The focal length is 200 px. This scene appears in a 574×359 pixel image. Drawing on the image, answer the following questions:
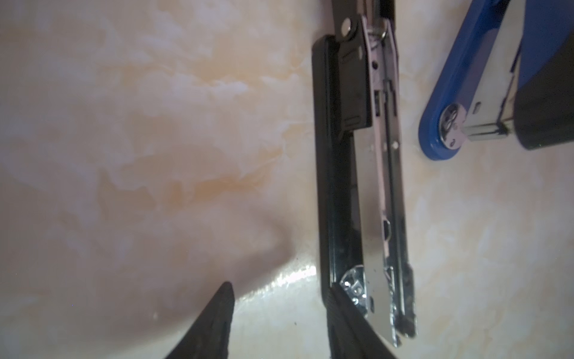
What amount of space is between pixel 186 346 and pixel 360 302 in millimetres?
92

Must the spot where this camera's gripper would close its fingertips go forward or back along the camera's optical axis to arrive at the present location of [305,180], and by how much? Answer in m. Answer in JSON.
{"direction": "forward", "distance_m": 0.019}

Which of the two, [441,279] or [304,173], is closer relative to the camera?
[304,173]

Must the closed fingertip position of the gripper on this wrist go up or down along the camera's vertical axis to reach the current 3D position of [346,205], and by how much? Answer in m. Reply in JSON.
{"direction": "up", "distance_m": 0.037}

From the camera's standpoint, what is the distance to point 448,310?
0.164 m

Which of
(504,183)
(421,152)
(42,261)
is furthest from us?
(504,183)

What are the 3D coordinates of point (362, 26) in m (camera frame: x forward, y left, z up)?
(0.088, -0.036, 0.062)

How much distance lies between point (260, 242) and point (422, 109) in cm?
13.6

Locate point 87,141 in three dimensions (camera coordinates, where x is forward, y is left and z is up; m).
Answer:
(0.081, 0.077, 0.014)

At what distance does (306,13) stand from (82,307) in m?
0.165

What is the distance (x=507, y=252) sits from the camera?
185mm

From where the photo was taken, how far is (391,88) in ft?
0.304

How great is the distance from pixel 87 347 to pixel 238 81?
128 millimetres

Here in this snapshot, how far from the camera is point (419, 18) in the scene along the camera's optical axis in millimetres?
131

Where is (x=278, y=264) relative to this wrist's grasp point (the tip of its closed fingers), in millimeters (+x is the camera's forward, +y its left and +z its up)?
(18, 0, 6)

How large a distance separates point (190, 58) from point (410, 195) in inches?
6.05

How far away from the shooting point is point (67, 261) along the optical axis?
8.2cm

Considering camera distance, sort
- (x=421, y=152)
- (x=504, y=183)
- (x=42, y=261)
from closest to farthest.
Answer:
(x=42, y=261) → (x=421, y=152) → (x=504, y=183)

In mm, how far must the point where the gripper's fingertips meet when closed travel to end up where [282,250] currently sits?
23

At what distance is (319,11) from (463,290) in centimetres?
22.6

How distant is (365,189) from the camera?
9.8 centimetres

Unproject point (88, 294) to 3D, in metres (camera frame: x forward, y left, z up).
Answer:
(0.085, 0.081, -0.046)

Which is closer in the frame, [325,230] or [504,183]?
[325,230]

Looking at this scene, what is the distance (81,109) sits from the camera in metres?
0.079

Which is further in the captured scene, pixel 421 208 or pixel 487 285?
pixel 487 285

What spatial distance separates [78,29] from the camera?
0.253 ft

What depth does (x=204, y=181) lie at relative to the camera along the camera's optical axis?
96 mm
